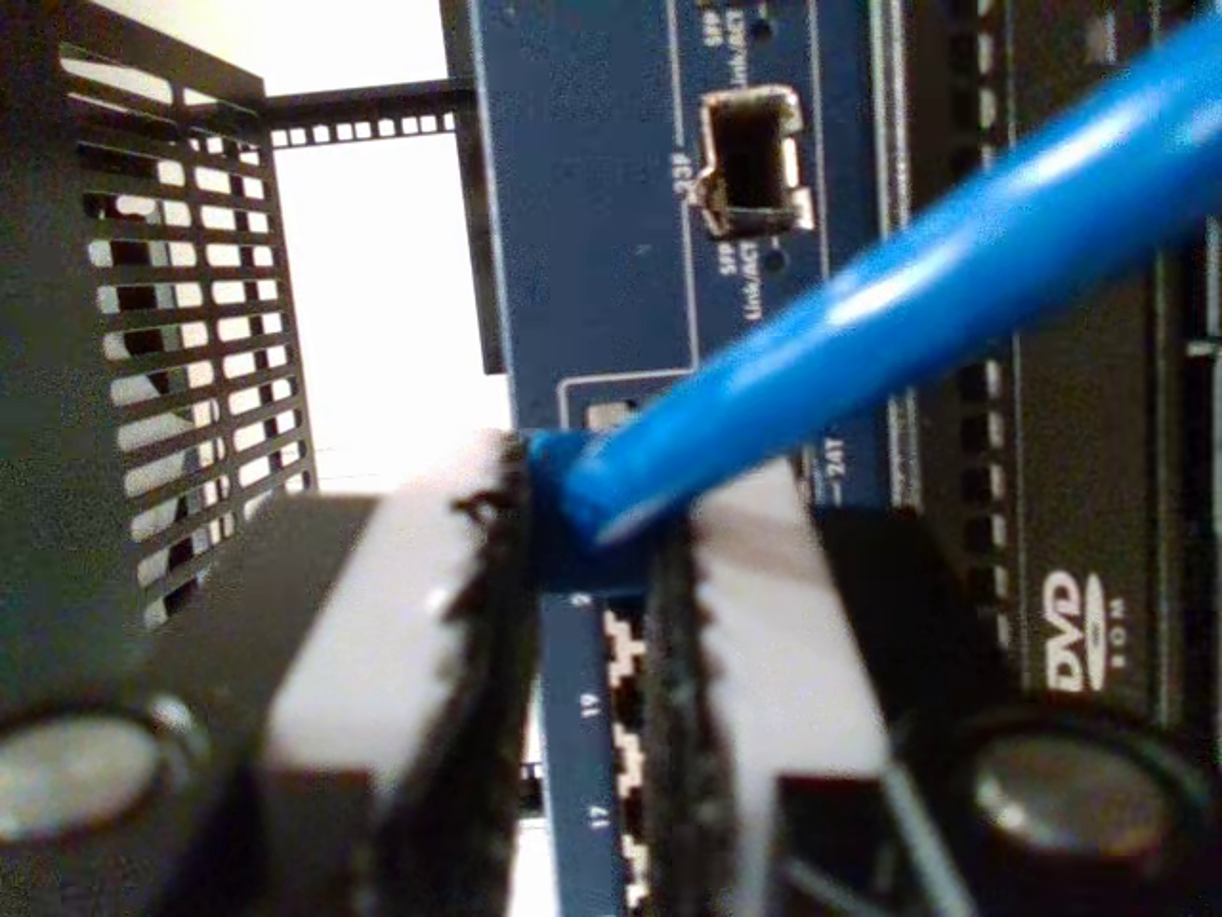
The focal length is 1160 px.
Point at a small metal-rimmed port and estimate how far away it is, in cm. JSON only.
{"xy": [749, 191], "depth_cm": 13.2}
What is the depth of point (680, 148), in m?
0.13
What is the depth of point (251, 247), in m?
0.49
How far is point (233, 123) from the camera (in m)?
0.48
